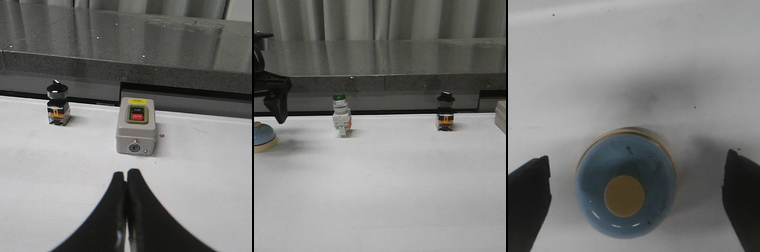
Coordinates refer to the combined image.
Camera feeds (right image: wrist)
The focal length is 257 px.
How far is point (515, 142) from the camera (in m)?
0.176
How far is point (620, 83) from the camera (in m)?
0.178
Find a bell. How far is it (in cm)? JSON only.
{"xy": [625, 190], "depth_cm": 13.3}
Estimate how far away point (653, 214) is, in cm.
13.9
